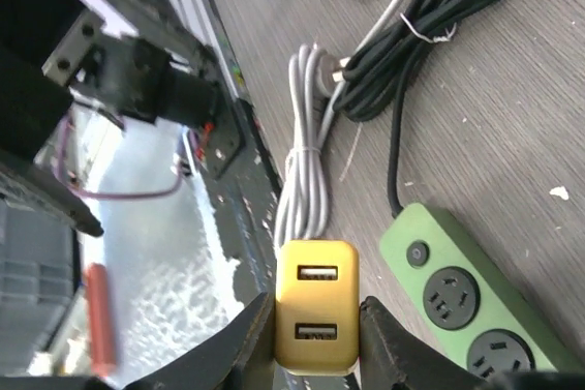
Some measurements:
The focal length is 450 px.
**Question:** Suppose a calibration error shifted a marker from the green power strip at pixel 496,336 to the yellow plug at pixel 316,272. In which direction is the shift, right or left?
**Answer:** left

**Question:** If the box drawn around the yellow plug at pixel 316,272 is expanded until it covers the green power strip at pixel 496,336 too, which vertical edge of the box stays where it was, the right or left one?
**Answer:** left

**Question:** Would the yellow plug at pixel 316,272 need a longer hook than the green power strip at pixel 496,336 to pull it in to the camera?
**Answer:** no

**Question:** If a banner gradually covered the image from the bottom up, which of the yellow plug at pixel 316,272 or the green power strip at pixel 496,336 would be hidden first?
**Answer:** the green power strip

**Question:** Sorting items by how far they are from the camera, farthest first, does the yellow plug at pixel 316,272 come after the green power strip at pixel 496,336?
**Answer:** yes

